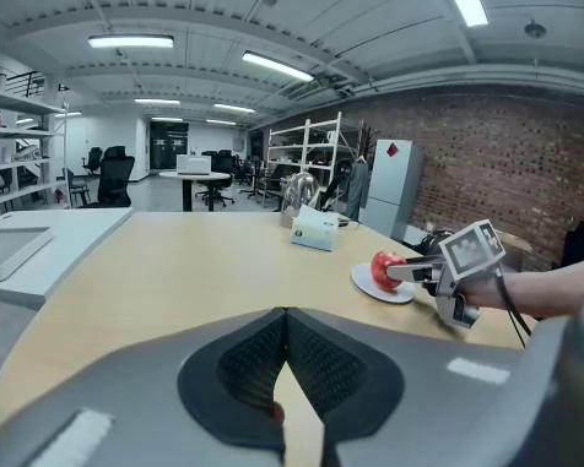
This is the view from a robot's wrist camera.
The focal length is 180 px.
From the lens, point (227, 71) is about 281cm away.
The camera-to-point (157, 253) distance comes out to 40cm.
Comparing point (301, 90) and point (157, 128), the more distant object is point (157, 128).
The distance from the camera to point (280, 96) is 368cm.
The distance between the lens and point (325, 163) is 357cm.
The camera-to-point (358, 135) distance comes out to 310cm.
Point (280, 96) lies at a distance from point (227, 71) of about 135cm.
